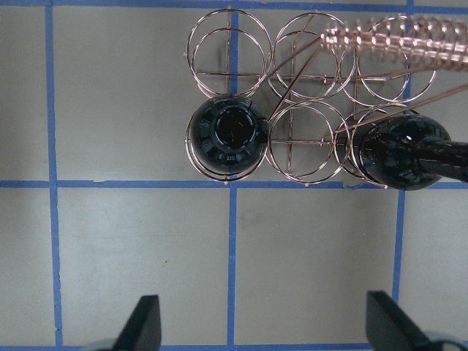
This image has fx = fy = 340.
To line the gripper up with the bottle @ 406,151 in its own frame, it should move 13.7 centimeters right and 6.3 centimeters up.
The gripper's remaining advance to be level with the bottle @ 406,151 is 14.4 centimeters.
